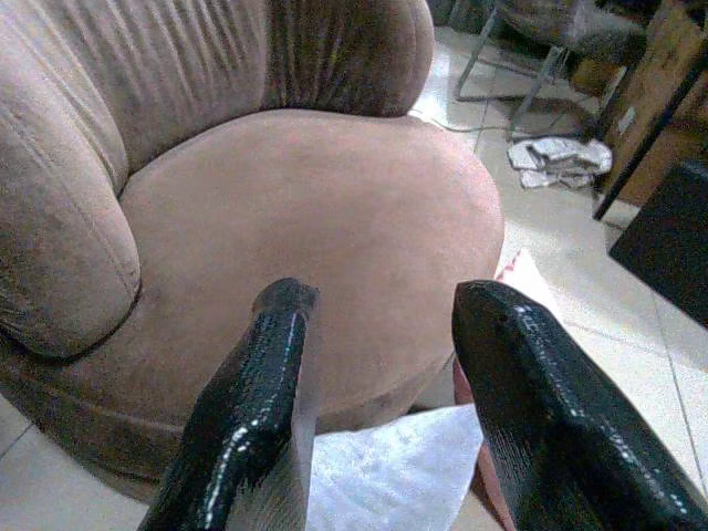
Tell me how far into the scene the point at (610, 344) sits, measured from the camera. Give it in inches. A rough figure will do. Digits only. 42
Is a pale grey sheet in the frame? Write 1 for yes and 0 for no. 1
